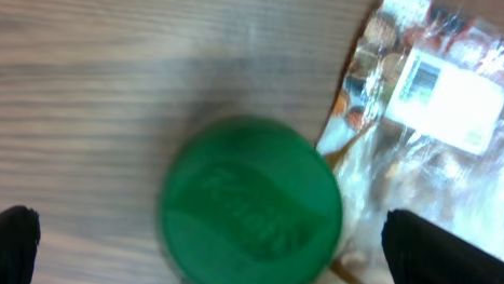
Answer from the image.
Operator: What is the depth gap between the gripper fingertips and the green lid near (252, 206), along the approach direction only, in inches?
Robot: 1.0in in the pointing direction.
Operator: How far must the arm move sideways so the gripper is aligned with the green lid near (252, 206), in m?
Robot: Should be 0.012m right.
